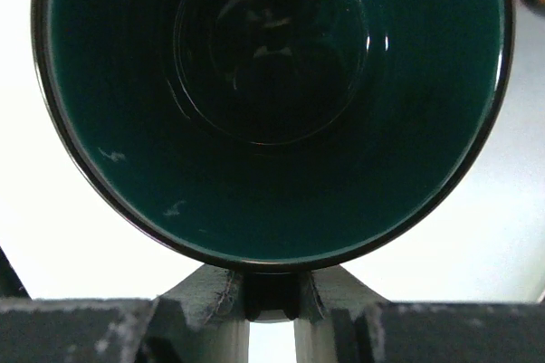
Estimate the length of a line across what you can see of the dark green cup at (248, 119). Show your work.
True span ≈ 9.9 cm
Endpoints: (53, 119), (493, 119)
Span in pixels = 493 − 53 = 440 px
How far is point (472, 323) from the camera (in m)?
0.032
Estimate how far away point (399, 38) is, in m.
0.130
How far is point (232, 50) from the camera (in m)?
0.148
